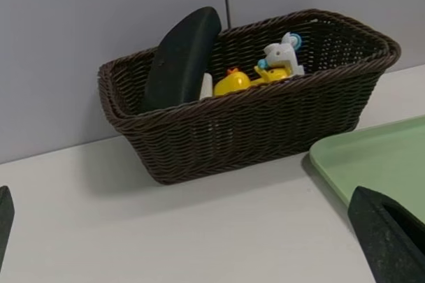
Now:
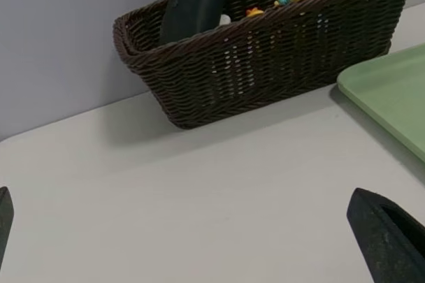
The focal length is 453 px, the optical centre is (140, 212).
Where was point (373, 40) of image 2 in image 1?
[344, 118]
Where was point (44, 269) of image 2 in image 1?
out of view
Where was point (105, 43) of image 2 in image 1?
[88, 86]
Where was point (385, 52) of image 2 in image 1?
[353, 127]
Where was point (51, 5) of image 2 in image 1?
[36, 45]
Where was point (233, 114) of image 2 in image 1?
[210, 173]
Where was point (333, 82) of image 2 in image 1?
[305, 151]
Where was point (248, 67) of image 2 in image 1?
[228, 134]
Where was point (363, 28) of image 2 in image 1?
[336, 108]
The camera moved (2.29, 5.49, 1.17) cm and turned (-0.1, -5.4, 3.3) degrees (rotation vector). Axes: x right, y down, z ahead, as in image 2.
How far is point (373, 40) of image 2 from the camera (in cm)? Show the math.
Same point in image 1: (344, 118)
Lens distortion: small
Corrected for the turn = (344, 118) rotated by (0.1, 5.4, -3.3) degrees = (392, 99)
Parallax in y = 99 - 40 = 59 px
Pixels from centre = 99 - 212 = -113 px
Depth = (focal length * move down - pixels from centre * move ahead) / parallax = (453 * 5.49 - (-113) * 1.17) / 59 = (2486.97 - (-132.21)) / 59 = 2619.18 / 59 = 44.4 cm
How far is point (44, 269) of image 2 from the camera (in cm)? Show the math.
Same point in image 1: out of view, so can't triangulate
Depth: about 37.1 cm
